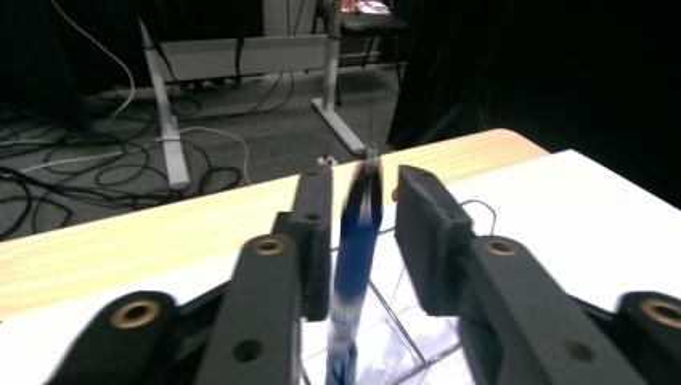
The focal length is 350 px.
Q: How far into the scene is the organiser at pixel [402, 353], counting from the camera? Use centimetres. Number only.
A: 22.7
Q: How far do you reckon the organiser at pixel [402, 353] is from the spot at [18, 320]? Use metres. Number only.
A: 0.247
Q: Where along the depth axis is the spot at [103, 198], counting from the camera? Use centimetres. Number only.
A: 117.1
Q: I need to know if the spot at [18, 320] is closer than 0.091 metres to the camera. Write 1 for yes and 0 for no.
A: 0
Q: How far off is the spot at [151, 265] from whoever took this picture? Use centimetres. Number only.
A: 28.3
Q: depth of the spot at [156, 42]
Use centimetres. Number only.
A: 110.6
